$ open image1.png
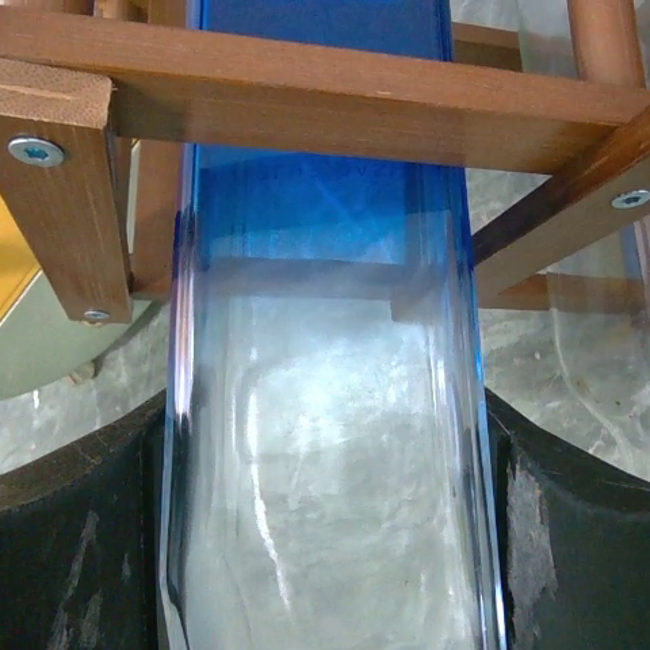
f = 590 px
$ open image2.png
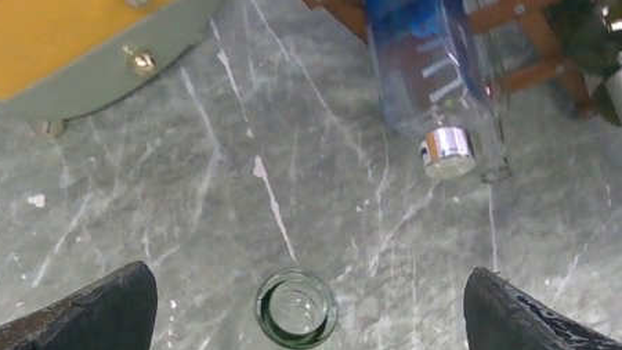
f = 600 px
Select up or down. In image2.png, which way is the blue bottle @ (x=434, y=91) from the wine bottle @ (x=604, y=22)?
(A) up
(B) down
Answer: B
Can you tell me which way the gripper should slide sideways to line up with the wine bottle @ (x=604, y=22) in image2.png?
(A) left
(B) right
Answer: B
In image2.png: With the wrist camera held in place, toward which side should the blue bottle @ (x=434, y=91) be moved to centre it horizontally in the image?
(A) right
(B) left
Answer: B
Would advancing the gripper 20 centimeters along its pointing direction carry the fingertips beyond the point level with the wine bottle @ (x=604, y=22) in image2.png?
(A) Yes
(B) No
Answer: B
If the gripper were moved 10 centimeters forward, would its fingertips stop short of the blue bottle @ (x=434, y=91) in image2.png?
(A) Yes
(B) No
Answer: A
